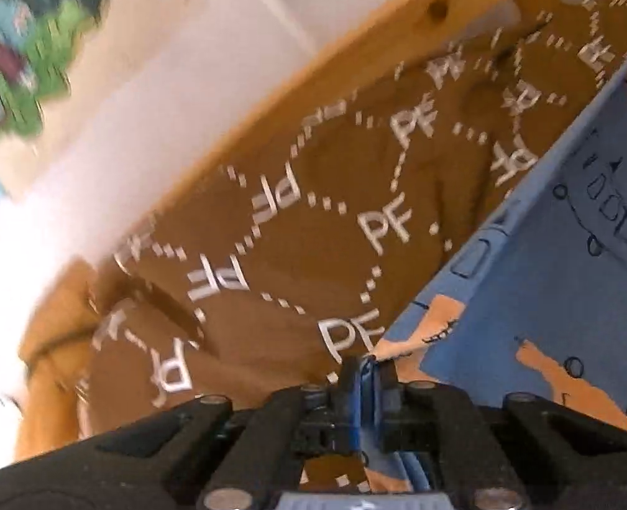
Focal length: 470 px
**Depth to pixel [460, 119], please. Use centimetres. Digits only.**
28

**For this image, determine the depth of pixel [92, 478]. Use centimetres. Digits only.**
6

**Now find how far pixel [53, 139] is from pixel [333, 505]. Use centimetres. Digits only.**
42

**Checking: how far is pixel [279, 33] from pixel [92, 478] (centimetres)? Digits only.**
39

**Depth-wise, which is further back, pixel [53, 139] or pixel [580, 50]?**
pixel [53, 139]

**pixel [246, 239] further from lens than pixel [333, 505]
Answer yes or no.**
Yes.

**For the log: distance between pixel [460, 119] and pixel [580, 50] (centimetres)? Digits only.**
15

